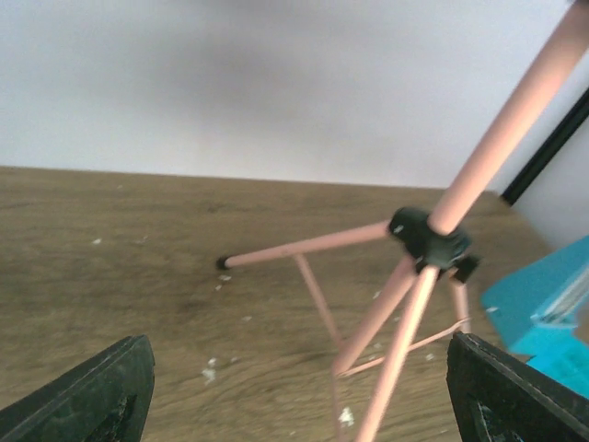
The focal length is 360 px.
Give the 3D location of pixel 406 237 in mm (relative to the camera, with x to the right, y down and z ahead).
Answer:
(83, 10, 276)

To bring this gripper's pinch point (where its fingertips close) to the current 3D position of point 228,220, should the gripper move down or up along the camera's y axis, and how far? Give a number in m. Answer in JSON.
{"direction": "up", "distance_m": 0.041}

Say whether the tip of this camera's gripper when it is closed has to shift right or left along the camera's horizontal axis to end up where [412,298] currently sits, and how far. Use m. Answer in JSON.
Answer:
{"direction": "right", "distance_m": 0.082}

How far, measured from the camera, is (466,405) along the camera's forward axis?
84 millimetres

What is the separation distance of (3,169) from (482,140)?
66.0cm

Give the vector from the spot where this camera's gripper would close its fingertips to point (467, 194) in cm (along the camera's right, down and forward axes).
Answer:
(11.3, -5.4, 14.5)

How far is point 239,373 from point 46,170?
0.46 m

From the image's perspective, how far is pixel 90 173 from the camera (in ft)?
1.96

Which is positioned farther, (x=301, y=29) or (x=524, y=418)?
(x=301, y=29)

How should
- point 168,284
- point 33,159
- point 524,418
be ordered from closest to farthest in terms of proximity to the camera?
point 524,418, point 168,284, point 33,159

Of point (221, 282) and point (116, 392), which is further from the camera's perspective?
point (221, 282)

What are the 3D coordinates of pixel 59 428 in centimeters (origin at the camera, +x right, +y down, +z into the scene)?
(-4.0, 3.4, 5.9)

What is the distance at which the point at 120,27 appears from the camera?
0.47 meters

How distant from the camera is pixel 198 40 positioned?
51.0 cm

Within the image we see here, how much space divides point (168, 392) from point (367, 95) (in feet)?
1.82

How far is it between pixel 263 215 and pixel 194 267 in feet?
0.55

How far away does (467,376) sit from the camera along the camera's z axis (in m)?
0.08

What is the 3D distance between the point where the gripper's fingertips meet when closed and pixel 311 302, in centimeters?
43.5

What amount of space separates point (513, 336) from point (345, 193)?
0.39 m

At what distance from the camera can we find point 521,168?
905 millimetres

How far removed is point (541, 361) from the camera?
1.788 feet

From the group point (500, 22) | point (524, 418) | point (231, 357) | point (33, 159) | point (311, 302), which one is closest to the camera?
point (524, 418)

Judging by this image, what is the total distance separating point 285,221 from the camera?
635 mm

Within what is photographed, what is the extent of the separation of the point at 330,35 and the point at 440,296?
45.3 centimetres

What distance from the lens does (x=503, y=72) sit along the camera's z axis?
686 millimetres

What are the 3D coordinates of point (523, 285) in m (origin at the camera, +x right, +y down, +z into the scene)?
(0.342, 0.094, 0.543)
